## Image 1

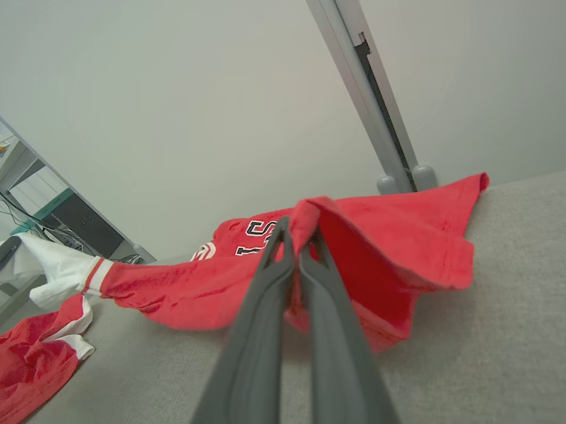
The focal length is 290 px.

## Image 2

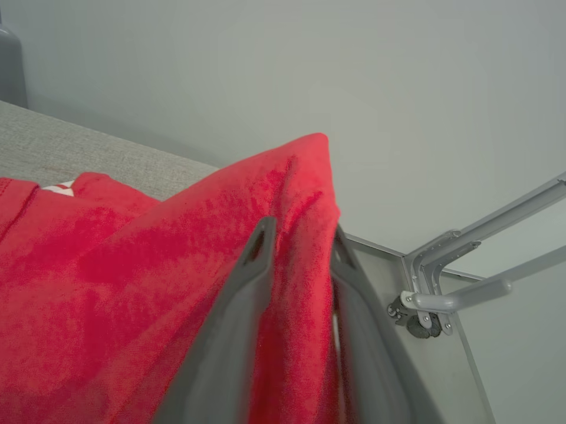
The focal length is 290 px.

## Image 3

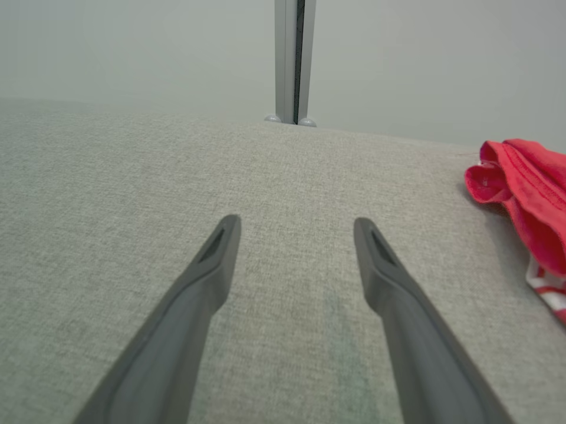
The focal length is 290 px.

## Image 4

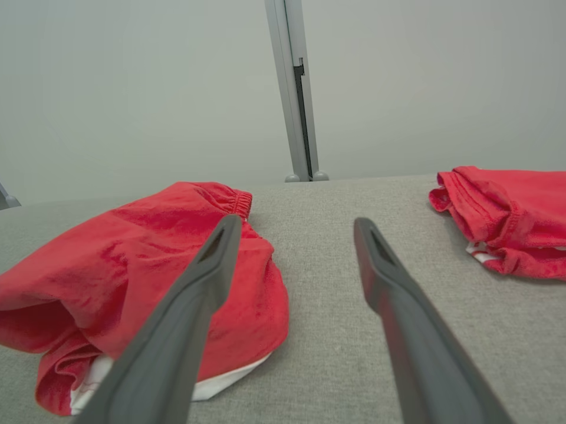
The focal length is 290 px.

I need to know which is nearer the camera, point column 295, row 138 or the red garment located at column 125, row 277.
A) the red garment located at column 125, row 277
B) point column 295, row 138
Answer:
A
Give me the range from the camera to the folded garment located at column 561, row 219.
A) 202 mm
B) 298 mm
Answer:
A
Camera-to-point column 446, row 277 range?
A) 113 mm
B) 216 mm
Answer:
B
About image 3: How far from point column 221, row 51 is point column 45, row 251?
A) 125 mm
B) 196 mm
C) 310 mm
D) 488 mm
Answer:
D
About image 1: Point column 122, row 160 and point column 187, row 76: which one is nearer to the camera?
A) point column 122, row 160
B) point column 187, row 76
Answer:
B
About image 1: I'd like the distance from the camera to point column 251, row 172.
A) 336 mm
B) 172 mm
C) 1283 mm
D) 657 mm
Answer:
D
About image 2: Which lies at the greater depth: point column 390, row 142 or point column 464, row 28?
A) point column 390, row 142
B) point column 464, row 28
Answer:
A
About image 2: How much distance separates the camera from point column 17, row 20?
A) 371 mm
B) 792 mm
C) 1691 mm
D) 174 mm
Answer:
A
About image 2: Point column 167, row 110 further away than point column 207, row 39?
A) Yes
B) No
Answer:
A
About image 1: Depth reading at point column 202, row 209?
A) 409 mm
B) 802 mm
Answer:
B
